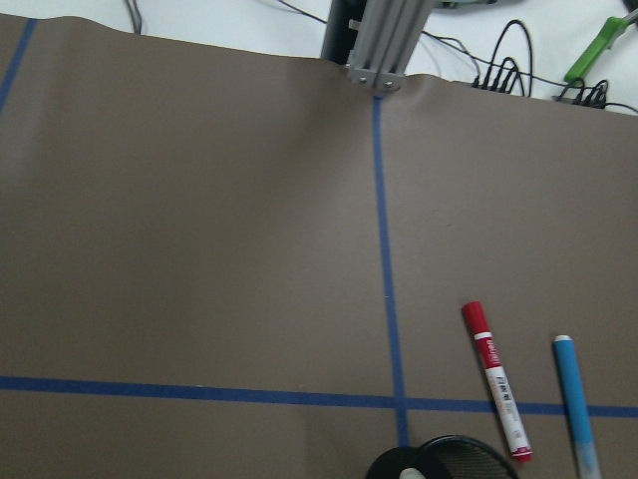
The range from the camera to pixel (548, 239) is 519 millimeters.
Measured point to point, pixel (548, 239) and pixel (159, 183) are 424 millimeters apart.
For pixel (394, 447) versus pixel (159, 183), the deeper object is pixel (159, 183).
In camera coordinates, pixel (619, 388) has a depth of 454 millimeters.
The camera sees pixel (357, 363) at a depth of 416 millimeters.
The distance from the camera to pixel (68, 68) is 495 millimeters.
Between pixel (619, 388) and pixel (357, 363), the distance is 267 millimeters.
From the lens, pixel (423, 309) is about 451 millimeters away.
